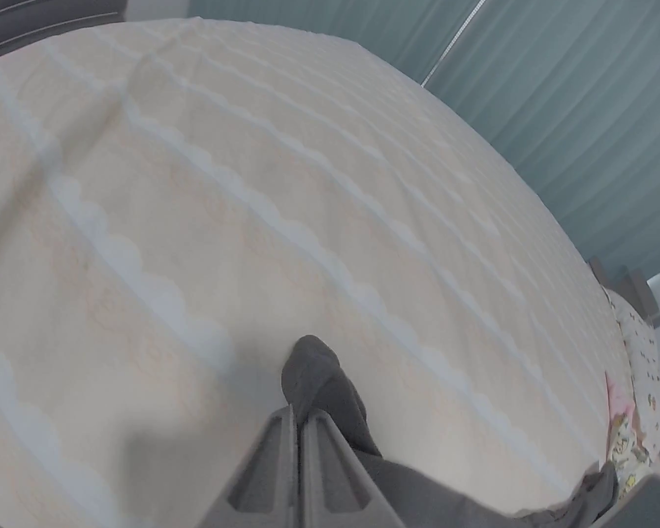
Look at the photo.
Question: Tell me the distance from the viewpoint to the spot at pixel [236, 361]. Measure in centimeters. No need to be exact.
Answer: 10 cm.

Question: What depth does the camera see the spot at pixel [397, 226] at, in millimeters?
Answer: 199 mm.

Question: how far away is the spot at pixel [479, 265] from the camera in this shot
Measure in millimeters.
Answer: 238 mm.

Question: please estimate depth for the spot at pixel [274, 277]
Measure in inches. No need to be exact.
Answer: 5 in.

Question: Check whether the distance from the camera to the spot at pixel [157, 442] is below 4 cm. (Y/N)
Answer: N.

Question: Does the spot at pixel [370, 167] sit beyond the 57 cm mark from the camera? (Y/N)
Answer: N.

